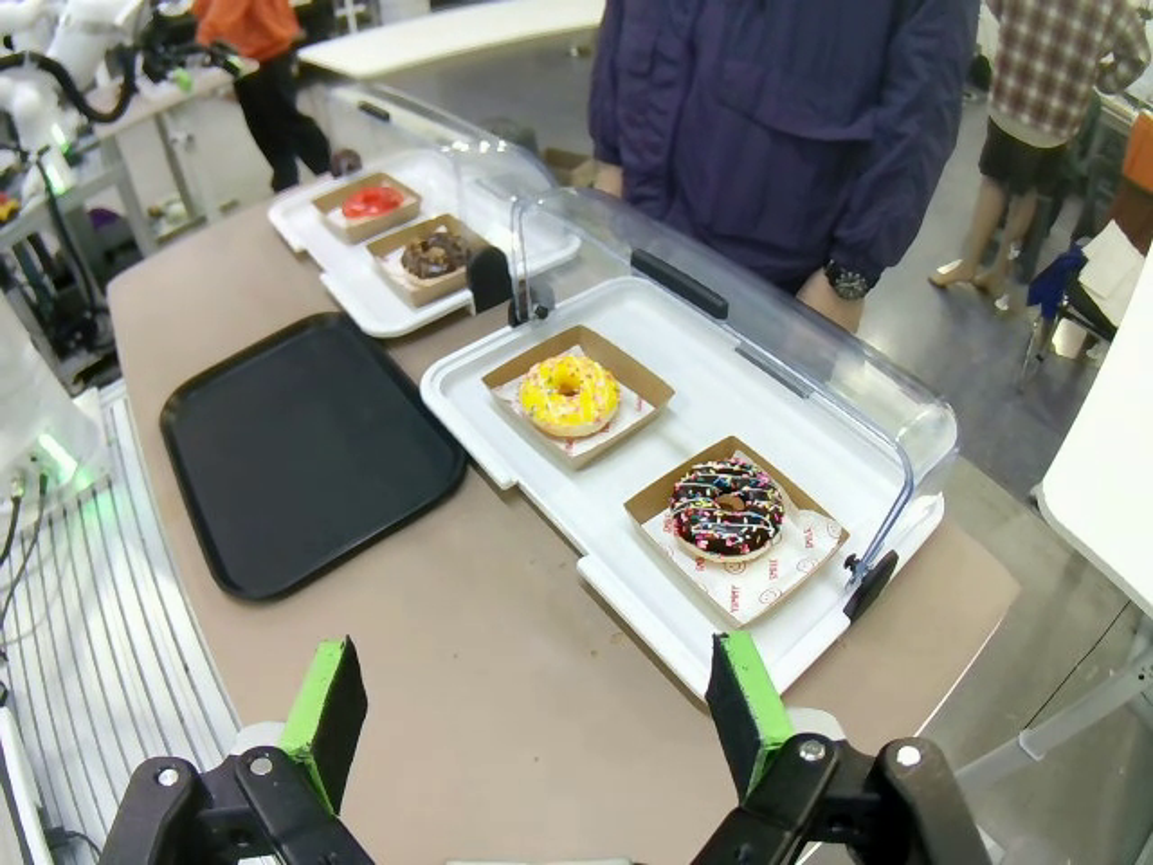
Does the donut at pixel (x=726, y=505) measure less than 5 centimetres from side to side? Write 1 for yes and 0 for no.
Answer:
0
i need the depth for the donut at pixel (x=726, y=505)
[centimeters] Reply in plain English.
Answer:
Its depth is about 51.0 centimetres.
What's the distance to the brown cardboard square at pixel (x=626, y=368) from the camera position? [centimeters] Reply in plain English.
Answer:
Approximately 64.9 centimetres.
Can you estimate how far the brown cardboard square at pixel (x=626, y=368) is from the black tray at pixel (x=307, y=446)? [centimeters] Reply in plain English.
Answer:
My estimate is 33.3 centimetres.
